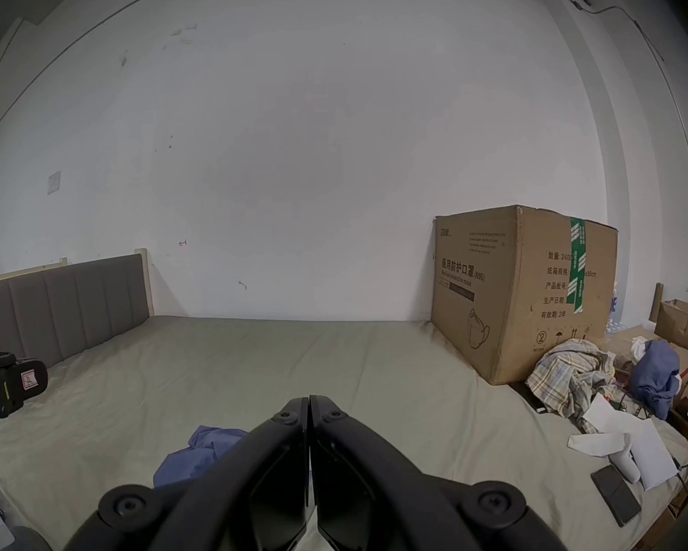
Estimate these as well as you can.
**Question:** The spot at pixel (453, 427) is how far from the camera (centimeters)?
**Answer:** ~47.0 cm

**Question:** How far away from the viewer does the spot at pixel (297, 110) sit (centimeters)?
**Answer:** ~106.4 cm

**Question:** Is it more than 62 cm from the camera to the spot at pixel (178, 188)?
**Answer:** yes

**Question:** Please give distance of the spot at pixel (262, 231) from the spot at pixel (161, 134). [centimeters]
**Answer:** ~87.2 cm

